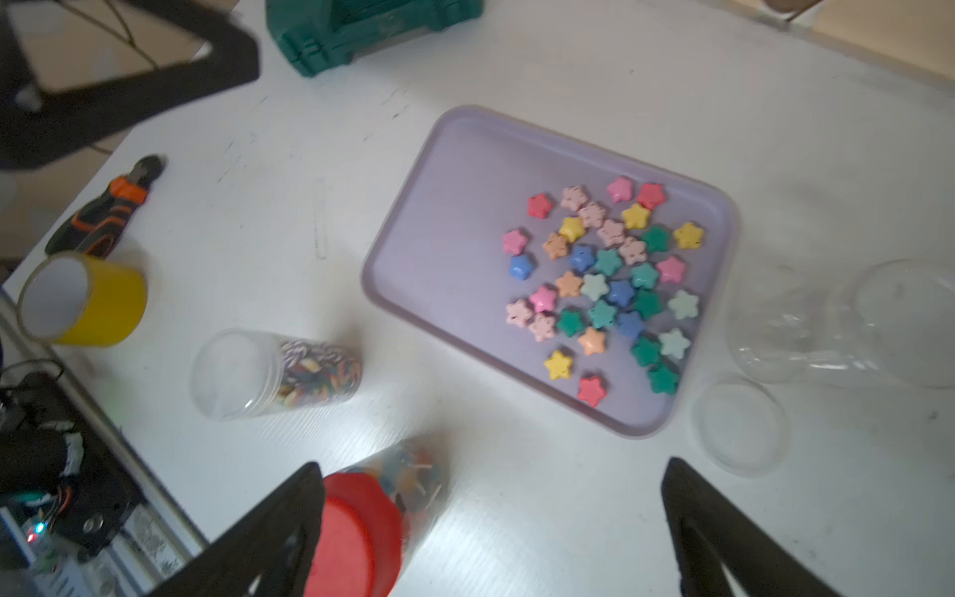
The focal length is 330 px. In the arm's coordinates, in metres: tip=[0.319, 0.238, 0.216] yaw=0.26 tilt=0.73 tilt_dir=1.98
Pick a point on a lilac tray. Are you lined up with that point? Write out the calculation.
Lilac tray: at (435, 276)
Where the gripper would land if lowered vertically: (516, 416)
Error right in the image ≈ -0.079 m
Error up in the image ≈ 0.122 m
Image right, in the arm's axes = (cos(yaw), sin(yaw)) = (cos(0.26), sin(0.26)) = (0.966, 0.257)
Image up, in the arm's axes = (-sin(yaw), cos(yaw)) = (-0.257, 0.966)
Move = error right × image right + error up × image up = -0.079 × (0.966, 0.257) + 0.122 × (-0.257, 0.966) = (-0.108, 0.098) m
Target = tip + move = (0.319, 0.238) + (-0.108, 0.098) = (0.211, 0.336) m
Length of the move = √((-0.108)² + 0.098²) = 0.146 m
Lined up (within 0.02 m)? 0.146 ≥ 0.02, so no
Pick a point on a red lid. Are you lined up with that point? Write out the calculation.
Red lid: at (356, 564)
Where the gripper would land if lowered vertically: (516, 416)
Error right in the image ≈ -0.078 m
Error up in the image ≈ -0.059 m
Image right, in the arm's axes = (cos(yaw), sin(yaw)) = (cos(0.26), sin(0.26)) = (0.966, 0.257)
Image up, in the arm's axes = (-sin(yaw), cos(yaw)) = (-0.257, 0.966)
Move = error right × image right + error up × image up = -0.078 × (0.966, 0.257) + (-0.059) × (-0.257, 0.966) = (-0.060, -0.077) m
Target = tip + move = (0.319, 0.238) + (-0.060, -0.077) = (0.259, 0.161) m
Length of the move = √((-0.060)² + (-0.077)²) = 0.098 m
Lined up (within 0.02 m)? 0.098 ≥ 0.02, so no
